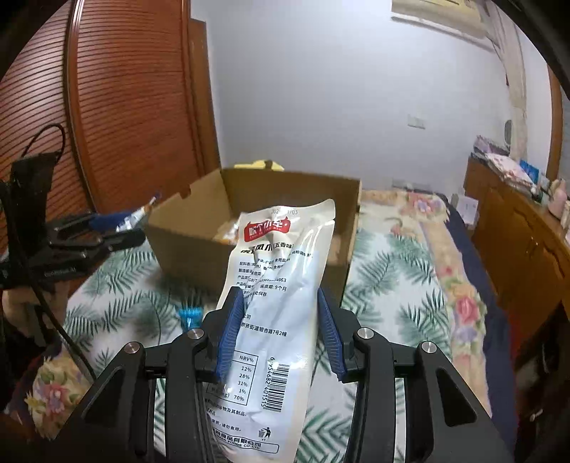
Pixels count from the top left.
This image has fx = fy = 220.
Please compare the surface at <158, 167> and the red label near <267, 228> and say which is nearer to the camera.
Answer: The red label near <267, 228>.
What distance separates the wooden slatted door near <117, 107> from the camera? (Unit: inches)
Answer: ~24.0 inches.
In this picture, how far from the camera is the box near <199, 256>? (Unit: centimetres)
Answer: ~27.4 centimetres.
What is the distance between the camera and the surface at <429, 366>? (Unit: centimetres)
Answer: ~5.3 centimetres.
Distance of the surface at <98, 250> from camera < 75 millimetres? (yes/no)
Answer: No.
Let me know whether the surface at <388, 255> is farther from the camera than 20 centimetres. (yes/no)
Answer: Yes.
